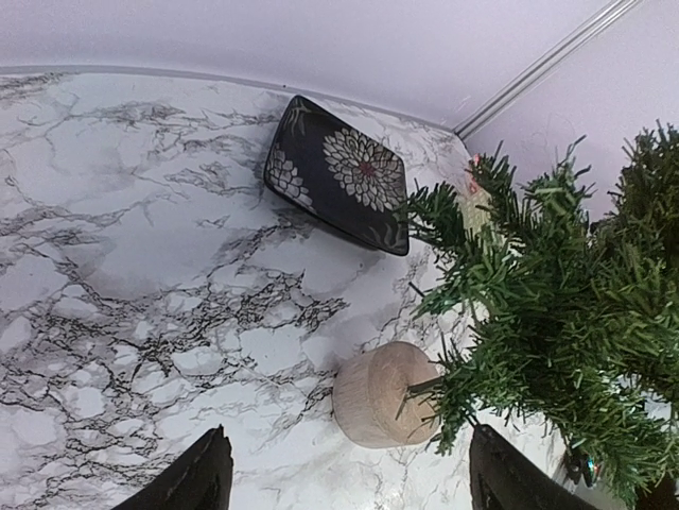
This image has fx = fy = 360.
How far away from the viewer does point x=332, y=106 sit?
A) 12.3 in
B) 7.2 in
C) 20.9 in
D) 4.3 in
C
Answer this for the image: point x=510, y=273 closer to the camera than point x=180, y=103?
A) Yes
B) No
A
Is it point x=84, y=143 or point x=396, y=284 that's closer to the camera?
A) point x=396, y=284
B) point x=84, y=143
B
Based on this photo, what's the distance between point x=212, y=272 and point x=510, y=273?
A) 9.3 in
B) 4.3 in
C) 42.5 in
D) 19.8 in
A
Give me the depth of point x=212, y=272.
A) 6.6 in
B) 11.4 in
B
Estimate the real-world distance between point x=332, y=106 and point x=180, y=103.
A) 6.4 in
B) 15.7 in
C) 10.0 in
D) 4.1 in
C
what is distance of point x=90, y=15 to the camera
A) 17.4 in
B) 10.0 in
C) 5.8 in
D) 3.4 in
B
